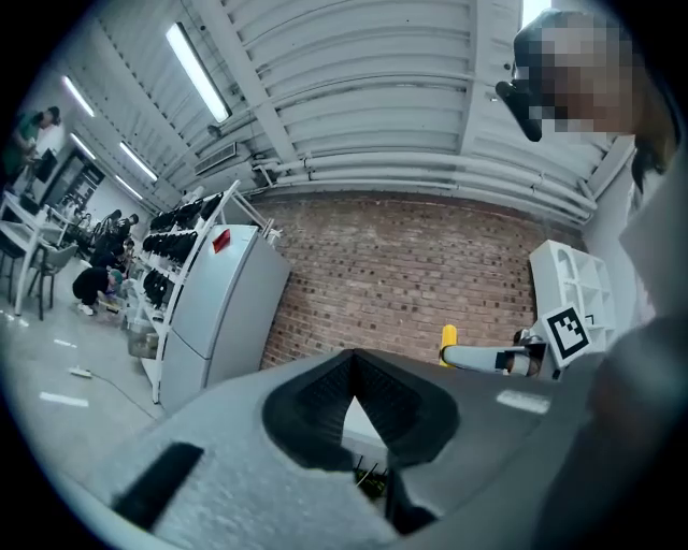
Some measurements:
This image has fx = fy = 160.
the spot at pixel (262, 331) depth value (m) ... 1.154
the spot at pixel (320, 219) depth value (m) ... 1.705
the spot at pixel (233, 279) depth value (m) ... 0.841
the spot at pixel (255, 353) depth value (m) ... 1.083
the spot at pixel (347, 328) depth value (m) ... 1.196
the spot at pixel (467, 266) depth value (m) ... 1.176
